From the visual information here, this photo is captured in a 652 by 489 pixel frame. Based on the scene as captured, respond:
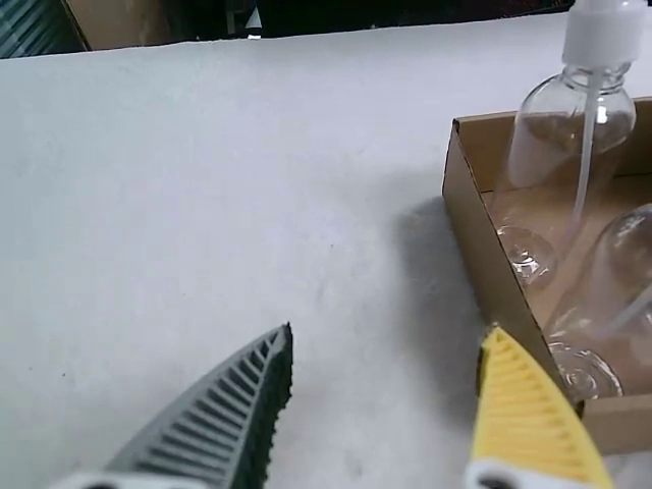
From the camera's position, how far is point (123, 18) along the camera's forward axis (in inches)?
46.97

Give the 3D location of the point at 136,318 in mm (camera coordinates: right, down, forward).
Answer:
(-108, 41, 262)

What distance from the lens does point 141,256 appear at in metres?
0.29

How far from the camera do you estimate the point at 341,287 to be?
0.862 ft

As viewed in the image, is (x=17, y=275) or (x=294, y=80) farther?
(x=294, y=80)

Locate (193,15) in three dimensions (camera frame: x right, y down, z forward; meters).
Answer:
(-0.463, -0.797, 1.598)

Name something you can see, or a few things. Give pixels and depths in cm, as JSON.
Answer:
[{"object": "capped bottle", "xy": [572, 111], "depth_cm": 17.8}]

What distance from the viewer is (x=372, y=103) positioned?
0.37 meters

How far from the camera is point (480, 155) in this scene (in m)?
0.27

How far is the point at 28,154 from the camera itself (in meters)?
0.37

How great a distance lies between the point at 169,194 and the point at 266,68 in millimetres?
169

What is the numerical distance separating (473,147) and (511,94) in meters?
0.13

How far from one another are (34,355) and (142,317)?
0.193 feet

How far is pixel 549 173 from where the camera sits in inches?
7.66

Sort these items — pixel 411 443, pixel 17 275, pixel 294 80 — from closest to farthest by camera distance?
1. pixel 411 443
2. pixel 17 275
3. pixel 294 80

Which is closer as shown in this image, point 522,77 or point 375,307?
point 375,307

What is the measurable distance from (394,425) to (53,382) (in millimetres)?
176

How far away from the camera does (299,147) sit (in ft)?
1.14
